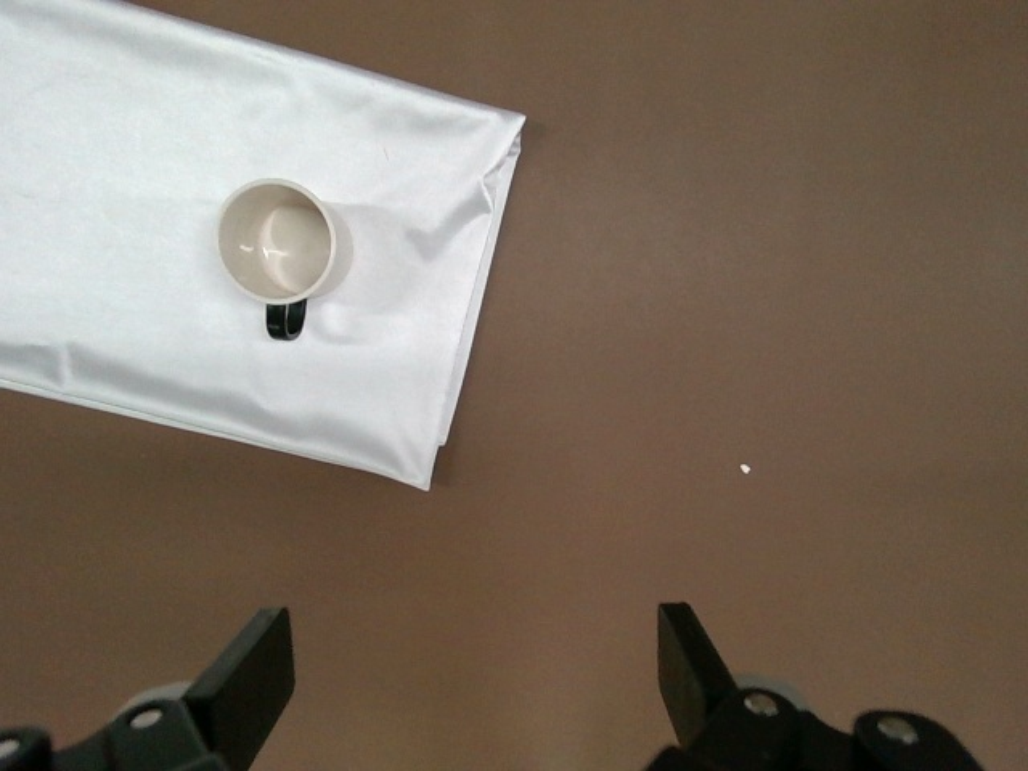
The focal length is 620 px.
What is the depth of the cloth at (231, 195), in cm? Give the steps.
Real size ≈ 34.9 cm
Edges: (176, 426), (267, 45)
Size in the image = sqrt((267 - 176)^2 + (426 - 45)^2) = 392 px
Distance = focal length * real size / size in the image = 620 * 34.9 / 392 = 55.2 cm
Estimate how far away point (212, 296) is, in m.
0.561
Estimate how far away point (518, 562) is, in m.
0.608
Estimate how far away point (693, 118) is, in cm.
55.6
